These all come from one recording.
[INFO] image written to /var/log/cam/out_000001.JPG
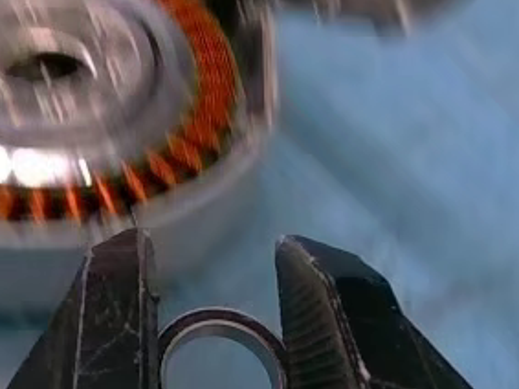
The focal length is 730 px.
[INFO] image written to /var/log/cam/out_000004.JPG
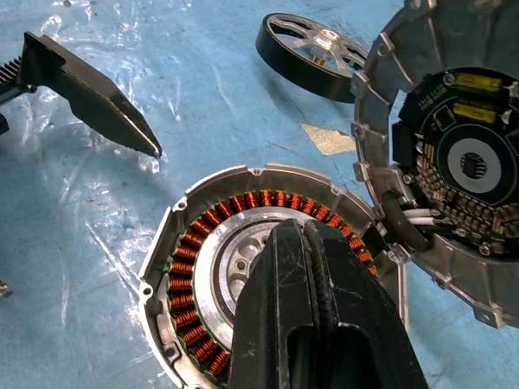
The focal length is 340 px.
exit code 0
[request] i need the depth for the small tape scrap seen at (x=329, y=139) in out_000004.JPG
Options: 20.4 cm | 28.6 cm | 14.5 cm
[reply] 20.4 cm
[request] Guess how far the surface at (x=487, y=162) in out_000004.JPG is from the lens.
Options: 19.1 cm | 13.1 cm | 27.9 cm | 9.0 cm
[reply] 9.0 cm
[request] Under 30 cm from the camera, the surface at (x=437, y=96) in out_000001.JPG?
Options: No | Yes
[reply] Yes
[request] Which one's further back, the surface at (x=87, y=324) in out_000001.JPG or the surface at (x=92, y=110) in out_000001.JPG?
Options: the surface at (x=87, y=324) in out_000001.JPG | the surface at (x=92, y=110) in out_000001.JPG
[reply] the surface at (x=92, y=110) in out_000001.JPG
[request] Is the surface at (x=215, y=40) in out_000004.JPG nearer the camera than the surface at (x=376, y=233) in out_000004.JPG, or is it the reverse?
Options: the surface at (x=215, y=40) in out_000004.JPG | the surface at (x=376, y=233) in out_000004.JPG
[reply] the surface at (x=376, y=233) in out_000004.JPG
